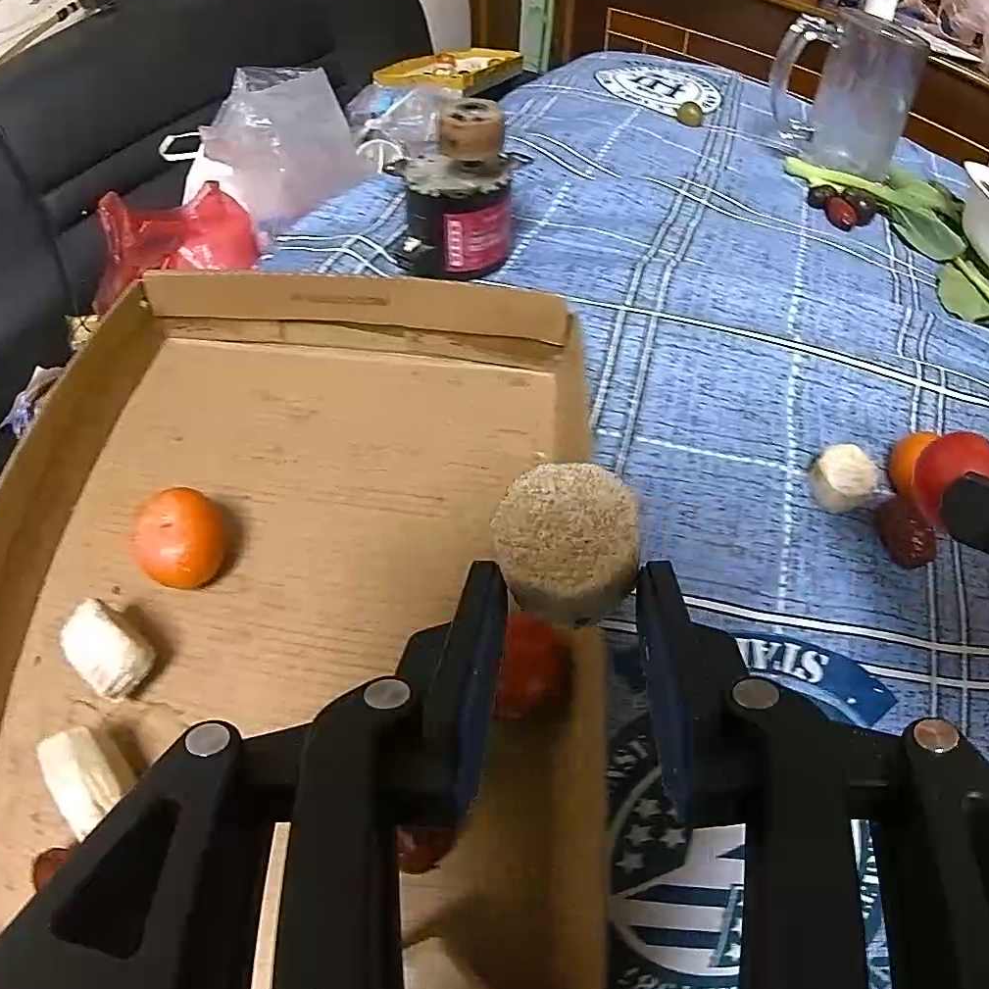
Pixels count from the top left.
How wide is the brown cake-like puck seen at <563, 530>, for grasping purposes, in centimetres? 2.7 centimetres
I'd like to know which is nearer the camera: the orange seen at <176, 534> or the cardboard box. the orange
